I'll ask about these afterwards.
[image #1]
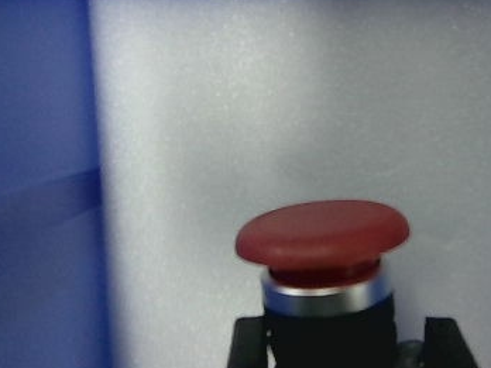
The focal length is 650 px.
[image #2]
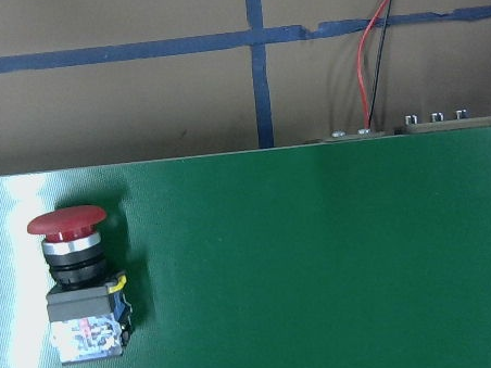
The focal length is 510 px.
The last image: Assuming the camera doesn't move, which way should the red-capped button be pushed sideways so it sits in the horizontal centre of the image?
right
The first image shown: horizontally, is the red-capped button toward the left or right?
right
